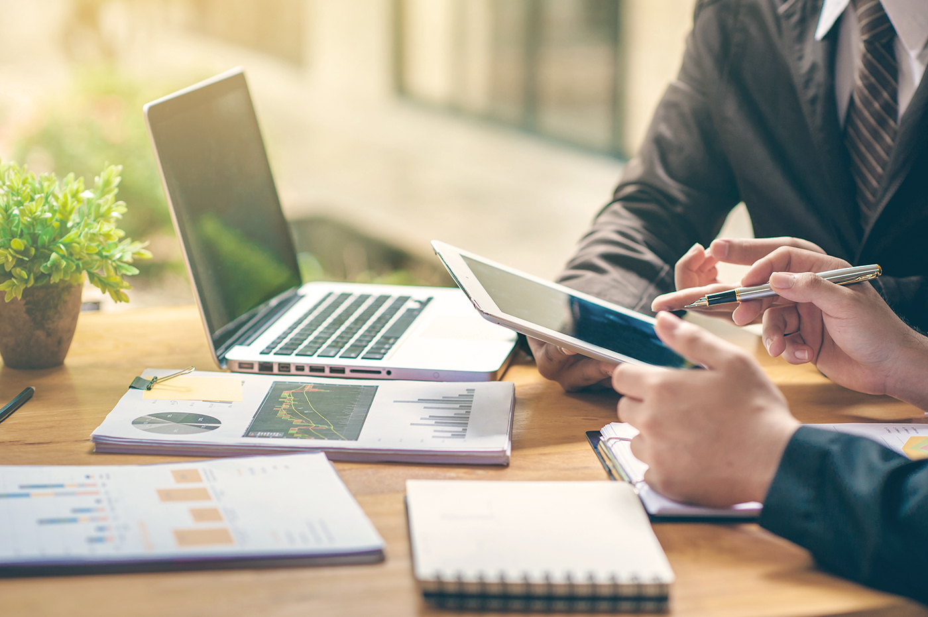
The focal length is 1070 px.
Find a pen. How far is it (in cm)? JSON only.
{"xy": [770, 293], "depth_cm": 75.2}
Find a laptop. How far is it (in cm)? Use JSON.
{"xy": [269, 266], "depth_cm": 89.5}
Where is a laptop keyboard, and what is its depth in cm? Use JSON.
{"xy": [348, 335], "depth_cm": 82.4}
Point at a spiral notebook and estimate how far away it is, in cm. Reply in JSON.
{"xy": [535, 547], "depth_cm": 56.5}
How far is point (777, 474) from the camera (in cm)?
59.2
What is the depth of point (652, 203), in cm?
96.8
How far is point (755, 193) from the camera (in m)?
0.977
